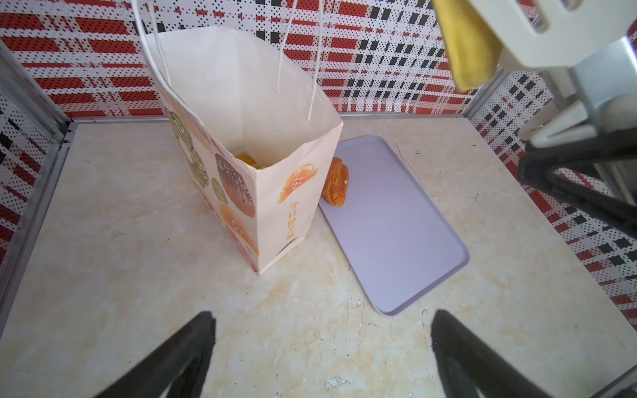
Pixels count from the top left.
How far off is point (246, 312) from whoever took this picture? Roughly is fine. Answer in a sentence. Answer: In this image, the depth of point (246, 312) is roughly 14 inches.
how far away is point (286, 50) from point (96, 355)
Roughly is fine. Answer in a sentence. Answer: Taking depth into account, point (96, 355) and point (286, 50) are 24 inches apart.
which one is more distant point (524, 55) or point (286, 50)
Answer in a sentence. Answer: Between point (286, 50) and point (524, 55), the one that lies farther from the camera is point (286, 50).
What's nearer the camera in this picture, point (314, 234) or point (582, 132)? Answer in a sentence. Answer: Comparing point (314, 234) and point (582, 132), the smaller distance from the camera belongs to point (582, 132).
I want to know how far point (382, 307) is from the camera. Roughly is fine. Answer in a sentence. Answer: The range from the camera to point (382, 307) is 16 inches.
